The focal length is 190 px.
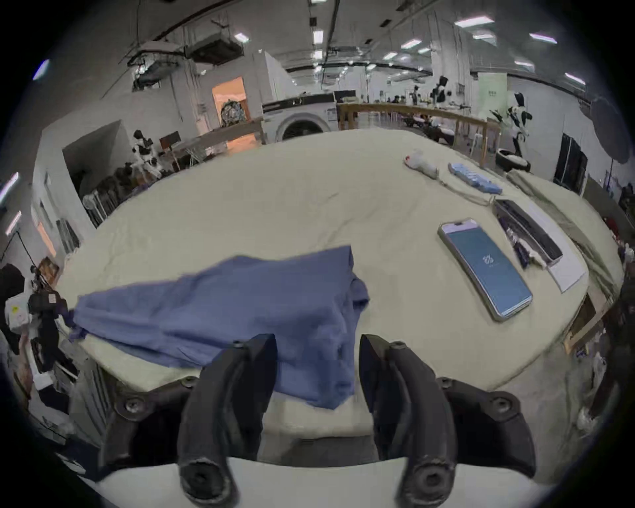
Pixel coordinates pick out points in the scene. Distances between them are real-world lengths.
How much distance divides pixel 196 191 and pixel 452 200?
0.728m

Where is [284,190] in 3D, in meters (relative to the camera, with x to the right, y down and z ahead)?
(-0.075, -0.145, 0.404)

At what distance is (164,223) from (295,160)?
45.1cm

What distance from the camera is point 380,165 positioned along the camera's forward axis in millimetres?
443

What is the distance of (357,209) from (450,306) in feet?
0.674

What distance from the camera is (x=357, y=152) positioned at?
1.831 ft

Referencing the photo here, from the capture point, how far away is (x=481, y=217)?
9.50 inches

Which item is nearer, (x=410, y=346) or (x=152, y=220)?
(x=410, y=346)

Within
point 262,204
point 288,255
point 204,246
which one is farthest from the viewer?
point 262,204

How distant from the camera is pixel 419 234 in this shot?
23.7cm

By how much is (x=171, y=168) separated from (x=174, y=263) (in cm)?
613.9

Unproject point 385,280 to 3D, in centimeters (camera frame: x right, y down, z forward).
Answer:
(7.4, 2.9, 19.6)

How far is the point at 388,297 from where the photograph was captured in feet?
0.595

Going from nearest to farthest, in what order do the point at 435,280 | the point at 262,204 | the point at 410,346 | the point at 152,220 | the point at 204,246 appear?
the point at 410,346, the point at 435,280, the point at 204,246, the point at 262,204, the point at 152,220

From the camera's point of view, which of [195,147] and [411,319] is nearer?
[411,319]

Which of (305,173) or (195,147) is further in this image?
(195,147)

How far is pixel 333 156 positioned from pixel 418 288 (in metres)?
0.507

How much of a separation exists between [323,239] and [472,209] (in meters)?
0.278

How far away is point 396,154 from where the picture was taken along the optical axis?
20.24 inches

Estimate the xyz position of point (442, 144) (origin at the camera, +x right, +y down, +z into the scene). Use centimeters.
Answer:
(264.4, -233.2, 296.0)

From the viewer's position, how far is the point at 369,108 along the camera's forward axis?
1195mm

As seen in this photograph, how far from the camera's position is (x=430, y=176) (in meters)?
0.370

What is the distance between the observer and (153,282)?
0.246 meters
